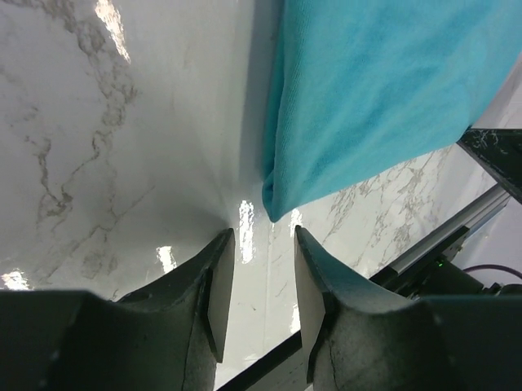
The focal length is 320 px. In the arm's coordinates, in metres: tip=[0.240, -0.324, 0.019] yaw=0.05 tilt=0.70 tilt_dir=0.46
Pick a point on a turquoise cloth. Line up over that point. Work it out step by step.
Turquoise cloth: pixel (381, 81)
Spot straight below the gripper: (248, 224)
Offset right in the picture ≈ 0.066 m
Offset up in the picture ≈ 0.061 m
Picture right, in the arm's axes = (cos(yaw), sin(yaw)) = (cos(0.05), sin(0.05)) = (0.999, 0.050)
Picture up, in the arm's axes = (-sin(yaw), cos(yaw)) = (-0.050, 0.999)
Move = offset right · picture right + offset up · picture up = 0.066 · (0.999, 0.050) + 0.061 · (-0.050, 0.999) = (0.063, 0.064) m
New position = tip + move = (0.240, -0.324) + (0.063, 0.064) = (0.303, -0.260) m
Length of the move = √(0.063² + 0.064²) = 0.090 m
Lined up to begin with (within 0.02 m)? 0.090 ≥ 0.02, so no
